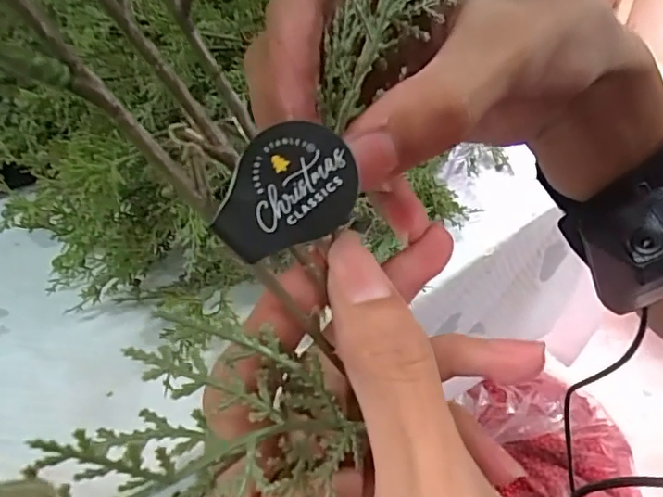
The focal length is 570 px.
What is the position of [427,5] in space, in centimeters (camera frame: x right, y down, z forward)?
(2.5, -6.3, 14.8)

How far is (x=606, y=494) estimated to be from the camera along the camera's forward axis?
77.1 cm

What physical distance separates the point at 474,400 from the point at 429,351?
2.445ft

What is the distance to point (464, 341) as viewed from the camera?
15.5cm

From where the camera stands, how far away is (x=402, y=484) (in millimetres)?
114

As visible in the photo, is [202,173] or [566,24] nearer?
[566,24]

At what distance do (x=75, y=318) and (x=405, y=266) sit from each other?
1.206 ft

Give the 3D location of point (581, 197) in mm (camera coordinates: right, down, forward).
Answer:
(107, -22, 244)

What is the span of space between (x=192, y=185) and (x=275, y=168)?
32.4cm

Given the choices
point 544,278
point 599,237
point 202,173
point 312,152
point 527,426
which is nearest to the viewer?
point 312,152

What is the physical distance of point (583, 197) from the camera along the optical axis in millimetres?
244

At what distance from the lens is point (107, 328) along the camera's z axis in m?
0.44

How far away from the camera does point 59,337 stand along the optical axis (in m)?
0.43

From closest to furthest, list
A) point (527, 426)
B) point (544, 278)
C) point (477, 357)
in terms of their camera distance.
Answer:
point (477, 357) < point (544, 278) < point (527, 426)

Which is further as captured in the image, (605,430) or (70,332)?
(605,430)

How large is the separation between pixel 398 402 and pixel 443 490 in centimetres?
1.8

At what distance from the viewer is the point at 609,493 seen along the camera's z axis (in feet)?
2.53

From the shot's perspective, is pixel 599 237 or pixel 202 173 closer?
pixel 599 237

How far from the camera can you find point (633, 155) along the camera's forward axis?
9.05 inches

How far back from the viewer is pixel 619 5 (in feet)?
5.07

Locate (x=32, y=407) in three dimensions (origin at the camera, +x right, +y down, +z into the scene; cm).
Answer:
(-19.8, 10.5, 37.8)

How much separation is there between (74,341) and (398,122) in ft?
1.24

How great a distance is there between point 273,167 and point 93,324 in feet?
1.24
